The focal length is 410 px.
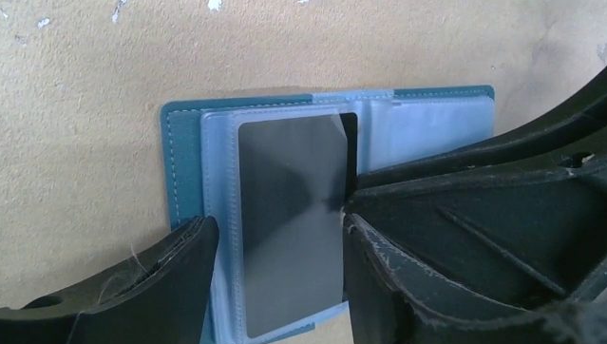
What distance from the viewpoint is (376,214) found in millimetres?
159

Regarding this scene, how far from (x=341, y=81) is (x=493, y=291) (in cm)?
10.1

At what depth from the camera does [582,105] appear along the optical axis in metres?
0.15

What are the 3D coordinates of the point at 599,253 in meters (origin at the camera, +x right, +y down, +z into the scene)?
(0.095, 0.026, 0.132)

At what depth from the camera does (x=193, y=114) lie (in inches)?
5.66

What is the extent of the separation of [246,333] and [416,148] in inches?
4.41

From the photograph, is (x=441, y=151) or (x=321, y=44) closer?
(x=321, y=44)

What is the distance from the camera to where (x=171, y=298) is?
0.09 metres

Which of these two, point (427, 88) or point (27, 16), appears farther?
point (427, 88)

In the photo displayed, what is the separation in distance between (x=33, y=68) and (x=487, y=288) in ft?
0.56

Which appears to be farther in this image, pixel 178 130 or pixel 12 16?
pixel 178 130

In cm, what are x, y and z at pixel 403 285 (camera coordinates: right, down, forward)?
(2.0, 2.3, 8.3)

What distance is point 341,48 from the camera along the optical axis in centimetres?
16.9

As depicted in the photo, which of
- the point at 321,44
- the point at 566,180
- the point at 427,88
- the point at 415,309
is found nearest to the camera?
the point at 415,309

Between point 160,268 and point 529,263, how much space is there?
12.4 centimetres

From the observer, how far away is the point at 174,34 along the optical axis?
0.14 m

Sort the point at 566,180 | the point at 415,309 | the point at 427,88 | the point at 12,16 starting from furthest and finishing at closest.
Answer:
the point at 427,88, the point at 566,180, the point at 12,16, the point at 415,309

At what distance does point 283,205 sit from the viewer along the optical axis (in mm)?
166

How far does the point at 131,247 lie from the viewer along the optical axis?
0.475 ft

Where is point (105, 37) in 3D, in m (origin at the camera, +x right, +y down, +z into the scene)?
(-0.063, -0.043, 0.126)

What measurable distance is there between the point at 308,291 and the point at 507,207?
0.292ft

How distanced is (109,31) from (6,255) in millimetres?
77

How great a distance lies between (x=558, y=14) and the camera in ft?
0.77
